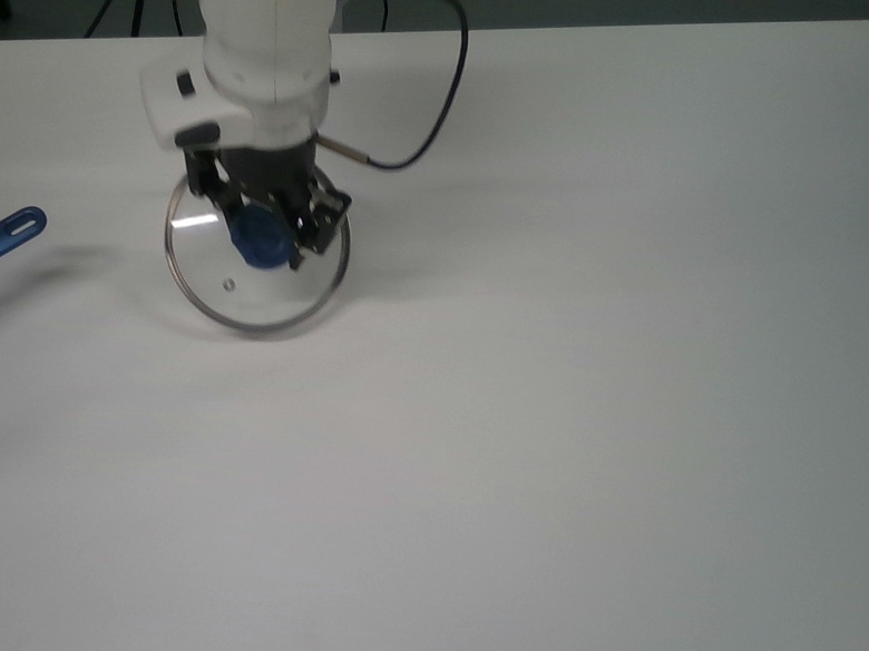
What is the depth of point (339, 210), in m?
0.784
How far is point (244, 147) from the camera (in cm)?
71.4
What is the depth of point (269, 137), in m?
0.691
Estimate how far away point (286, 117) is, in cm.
67.6
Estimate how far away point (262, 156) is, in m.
0.718
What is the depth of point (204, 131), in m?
0.680
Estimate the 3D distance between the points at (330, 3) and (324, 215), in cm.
19.3
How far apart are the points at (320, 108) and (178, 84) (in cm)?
9.8
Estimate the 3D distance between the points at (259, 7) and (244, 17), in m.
0.013
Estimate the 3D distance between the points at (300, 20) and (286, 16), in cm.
1.1
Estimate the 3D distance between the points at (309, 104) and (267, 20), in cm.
8.7
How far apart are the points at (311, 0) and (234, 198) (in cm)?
23.9
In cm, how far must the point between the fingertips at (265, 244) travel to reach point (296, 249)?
4.6
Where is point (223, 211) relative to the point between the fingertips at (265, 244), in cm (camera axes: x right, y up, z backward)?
-3.4, 2.4, 2.3
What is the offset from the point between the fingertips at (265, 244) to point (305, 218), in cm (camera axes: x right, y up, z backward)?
3.8, 1.4, 4.7
